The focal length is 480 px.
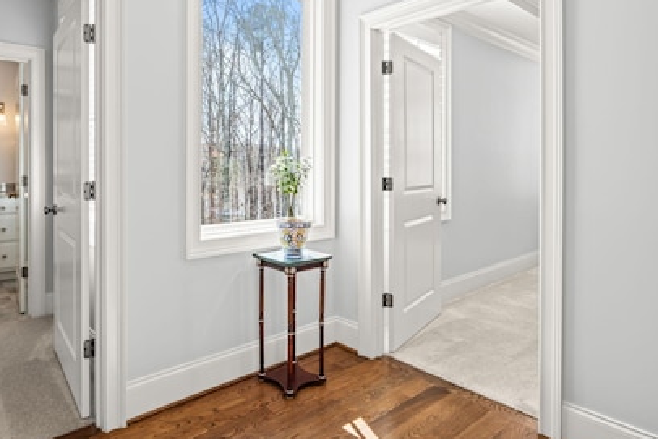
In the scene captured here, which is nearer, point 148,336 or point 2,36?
point 148,336

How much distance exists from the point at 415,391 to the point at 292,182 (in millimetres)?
1273

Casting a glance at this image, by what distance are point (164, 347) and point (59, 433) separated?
56 cm

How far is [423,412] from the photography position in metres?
2.49

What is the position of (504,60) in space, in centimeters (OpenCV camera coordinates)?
(175, -163, 501)

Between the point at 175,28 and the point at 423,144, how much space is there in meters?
1.91

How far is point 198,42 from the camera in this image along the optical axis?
2.32 meters

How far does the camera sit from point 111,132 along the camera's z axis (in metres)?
2.01

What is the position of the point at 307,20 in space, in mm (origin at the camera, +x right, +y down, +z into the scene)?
(-148, -1290, 3014)

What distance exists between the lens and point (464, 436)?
7.56ft

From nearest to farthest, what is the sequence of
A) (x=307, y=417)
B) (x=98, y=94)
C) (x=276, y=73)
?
1. (x=98, y=94)
2. (x=307, y=417)
3. (x=276, y=73)

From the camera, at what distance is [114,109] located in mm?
2010

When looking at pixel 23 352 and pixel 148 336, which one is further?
pixel 23 352

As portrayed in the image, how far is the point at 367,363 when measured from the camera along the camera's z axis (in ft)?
9.89

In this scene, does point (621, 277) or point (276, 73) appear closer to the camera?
point (621, 277)

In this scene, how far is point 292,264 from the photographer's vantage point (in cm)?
247

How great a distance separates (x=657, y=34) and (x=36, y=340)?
3739 mm

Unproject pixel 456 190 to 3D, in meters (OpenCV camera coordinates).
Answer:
(1.10, -0.28, 4.46)

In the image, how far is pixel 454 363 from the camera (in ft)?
10.0

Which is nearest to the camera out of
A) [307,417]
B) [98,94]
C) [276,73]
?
[98,94]

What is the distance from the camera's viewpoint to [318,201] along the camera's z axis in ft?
10.1

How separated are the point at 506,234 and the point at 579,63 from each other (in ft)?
10.8

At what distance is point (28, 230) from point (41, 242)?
14 centimetres
